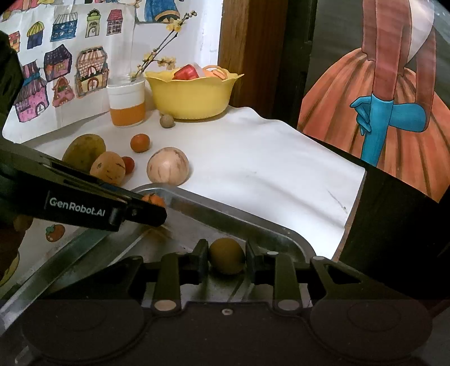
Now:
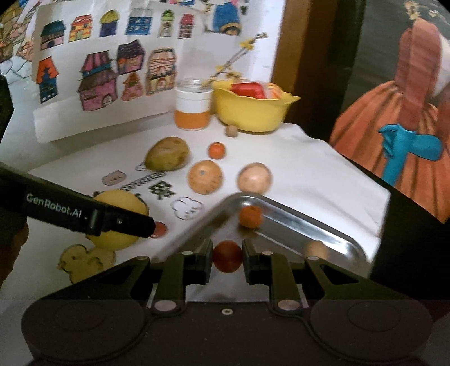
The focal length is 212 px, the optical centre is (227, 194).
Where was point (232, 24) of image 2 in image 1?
[167, 12]
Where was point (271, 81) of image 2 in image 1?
[218, 64]
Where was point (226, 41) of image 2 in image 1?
[162, 30]
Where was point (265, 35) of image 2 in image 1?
[194, 13]
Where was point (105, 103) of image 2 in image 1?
[39, 112]
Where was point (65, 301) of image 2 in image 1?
on the gripper
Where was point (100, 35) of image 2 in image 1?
[28, 47]
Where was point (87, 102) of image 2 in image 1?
[22, 113]
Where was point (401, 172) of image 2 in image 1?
[382, 149]
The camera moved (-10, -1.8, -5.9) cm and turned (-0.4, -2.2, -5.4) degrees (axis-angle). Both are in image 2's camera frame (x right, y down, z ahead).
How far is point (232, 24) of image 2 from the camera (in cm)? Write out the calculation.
In image 1: (167, 12)
Lens distortion: too large to triangulate
Estimated depth ≈ 41.3 cm
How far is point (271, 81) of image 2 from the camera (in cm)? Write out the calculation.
In image 1: (218, 64)
Lens distortion: too large to triangulate
Estimated depth ≈ 54.8 cm
